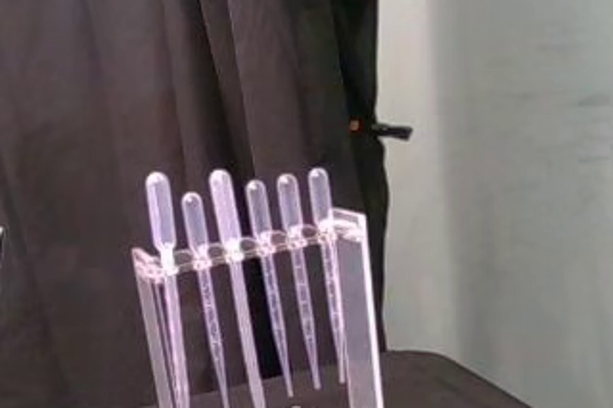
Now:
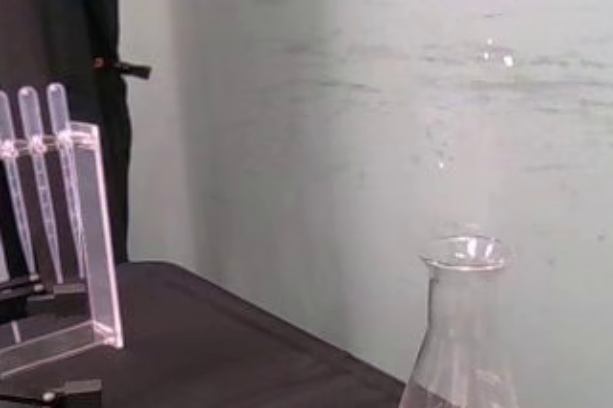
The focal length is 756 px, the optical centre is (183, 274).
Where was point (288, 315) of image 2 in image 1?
[577, 407]
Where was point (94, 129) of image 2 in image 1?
[360, 217]
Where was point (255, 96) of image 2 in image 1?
[537, 156]
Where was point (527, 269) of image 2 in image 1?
out of view
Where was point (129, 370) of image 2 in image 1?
out of view
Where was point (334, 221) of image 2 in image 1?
out of view
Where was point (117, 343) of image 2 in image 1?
out of view
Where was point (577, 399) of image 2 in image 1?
out of view
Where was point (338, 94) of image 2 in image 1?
out of view
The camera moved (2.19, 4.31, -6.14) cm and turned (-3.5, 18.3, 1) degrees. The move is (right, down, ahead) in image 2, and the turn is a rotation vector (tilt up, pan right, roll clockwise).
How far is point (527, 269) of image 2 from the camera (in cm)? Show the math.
Same point in image 1: out of view, so can't triangulate
Depth ≈ 75.6 cm
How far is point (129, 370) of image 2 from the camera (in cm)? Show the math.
Same point in image 1: out of view, so can't triangulate
Depth ≈ 62.0 cm
